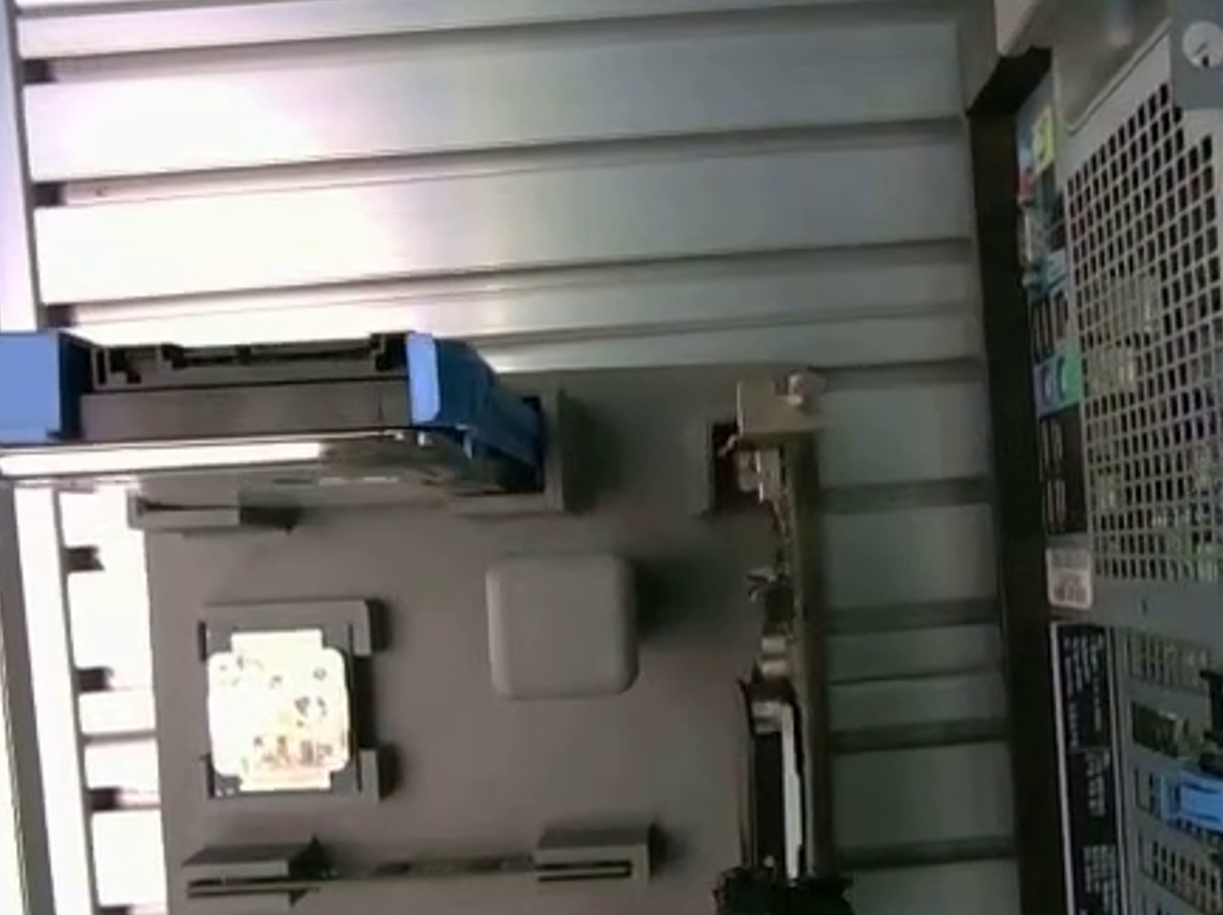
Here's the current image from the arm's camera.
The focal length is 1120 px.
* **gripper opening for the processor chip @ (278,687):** 1.7 inches
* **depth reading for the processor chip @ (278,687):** 13.5 inches
